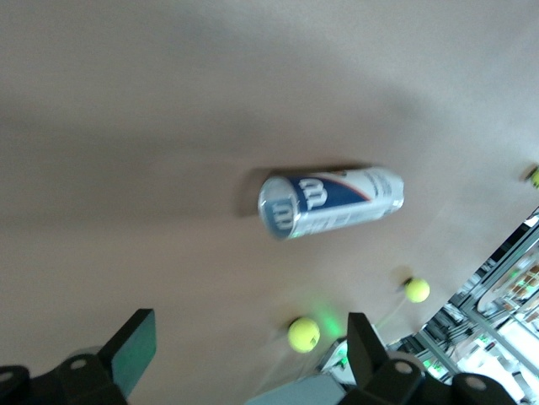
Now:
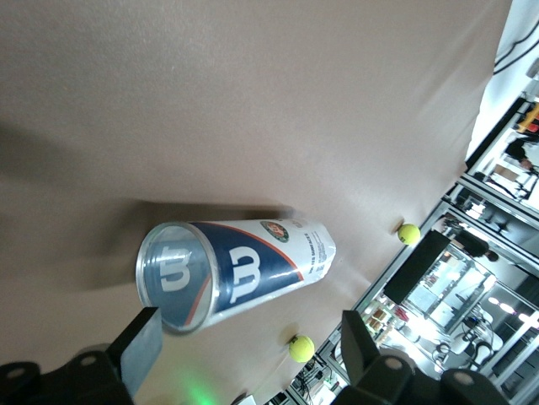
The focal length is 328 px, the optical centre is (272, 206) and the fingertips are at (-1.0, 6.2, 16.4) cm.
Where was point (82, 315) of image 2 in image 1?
[233, 236]
